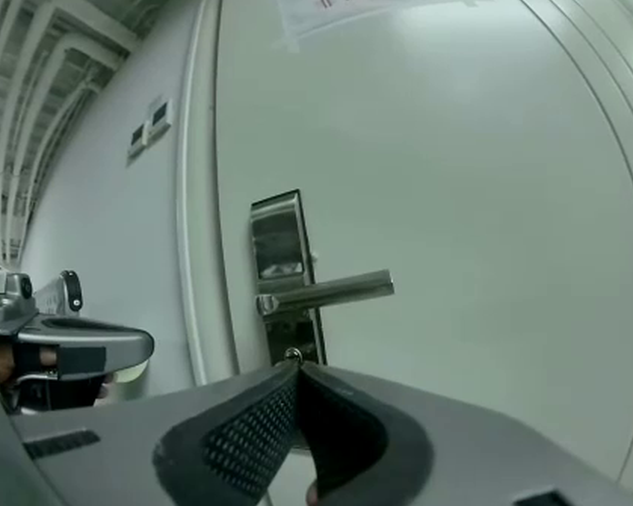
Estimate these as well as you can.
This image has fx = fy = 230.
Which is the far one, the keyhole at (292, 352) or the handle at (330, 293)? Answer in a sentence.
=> Between the keyhole at (292, 352) and the handle at (330, 293), the object deeper in the scene is the keyhole.
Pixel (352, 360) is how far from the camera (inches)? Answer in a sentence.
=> Seen from the camera, pixel (352, 360) lies at a depth of 9 inches.
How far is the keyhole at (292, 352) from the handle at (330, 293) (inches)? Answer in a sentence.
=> From the keyhole at (292, 352) to the handle at (330, 293) it is 4 inches.
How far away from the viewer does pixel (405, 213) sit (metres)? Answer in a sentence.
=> From the viewpoint of this photo, pixel (405, 213) is 0.23 metres away.
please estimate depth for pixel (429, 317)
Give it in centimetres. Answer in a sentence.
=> Measured from the camera, pixel (429, 317) is 21 centimetres away.
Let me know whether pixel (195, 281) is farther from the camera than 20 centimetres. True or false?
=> True
